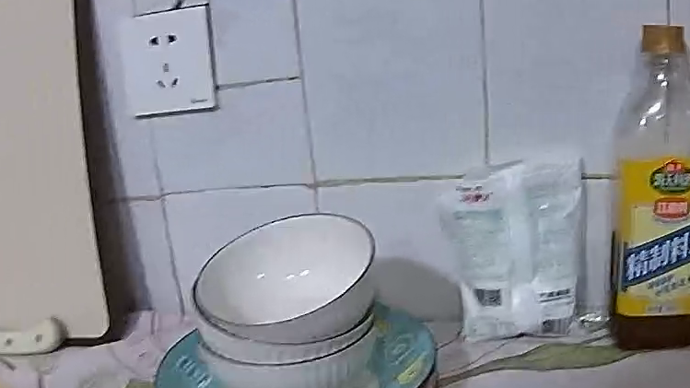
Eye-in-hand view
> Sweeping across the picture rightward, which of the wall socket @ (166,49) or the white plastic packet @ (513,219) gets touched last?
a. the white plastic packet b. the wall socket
a
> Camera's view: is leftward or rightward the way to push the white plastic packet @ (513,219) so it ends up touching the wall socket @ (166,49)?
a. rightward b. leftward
b
